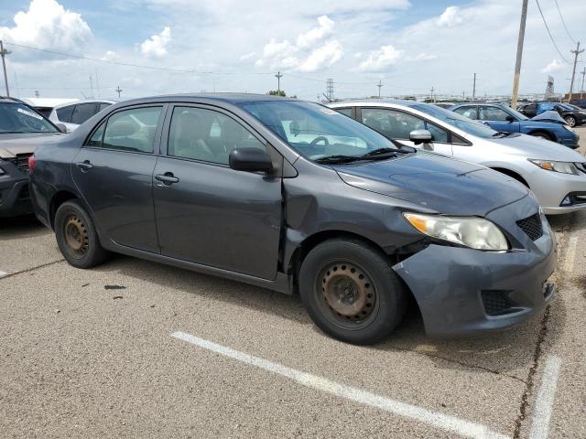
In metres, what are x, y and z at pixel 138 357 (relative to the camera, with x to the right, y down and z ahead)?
(-0.98, 0.87, 3.11)

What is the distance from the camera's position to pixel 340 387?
2.73 meters

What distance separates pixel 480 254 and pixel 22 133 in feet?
21.1

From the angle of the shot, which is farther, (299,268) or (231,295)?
(231,295)

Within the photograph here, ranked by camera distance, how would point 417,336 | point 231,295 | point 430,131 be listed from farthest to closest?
point 430,131 > point 231,295 > point 417,336

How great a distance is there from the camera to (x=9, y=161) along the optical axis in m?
5.99

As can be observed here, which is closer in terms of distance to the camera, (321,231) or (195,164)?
(321,231)

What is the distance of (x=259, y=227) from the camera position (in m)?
3.37

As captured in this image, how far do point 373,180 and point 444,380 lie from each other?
48.8 inches

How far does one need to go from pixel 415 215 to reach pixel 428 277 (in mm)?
366

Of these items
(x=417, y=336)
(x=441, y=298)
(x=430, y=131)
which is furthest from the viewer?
(x=430, y=131)

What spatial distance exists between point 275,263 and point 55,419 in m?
1.57

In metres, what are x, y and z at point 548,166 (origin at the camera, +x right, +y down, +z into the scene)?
(2.95, -0.61, 5.66)

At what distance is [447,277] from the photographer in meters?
2.74

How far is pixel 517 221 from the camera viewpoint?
3.00 m

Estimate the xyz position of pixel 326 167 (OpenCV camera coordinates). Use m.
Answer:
(0.22, -0.34, 3.23)

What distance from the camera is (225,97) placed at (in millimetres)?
3918

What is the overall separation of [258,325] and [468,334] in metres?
1.44

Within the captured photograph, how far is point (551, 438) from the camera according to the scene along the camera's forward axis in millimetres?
2268

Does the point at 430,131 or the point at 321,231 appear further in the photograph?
the point at 430,131

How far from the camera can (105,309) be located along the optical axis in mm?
3824

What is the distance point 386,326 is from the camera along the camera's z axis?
2982 mm

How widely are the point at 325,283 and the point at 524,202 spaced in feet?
4.66
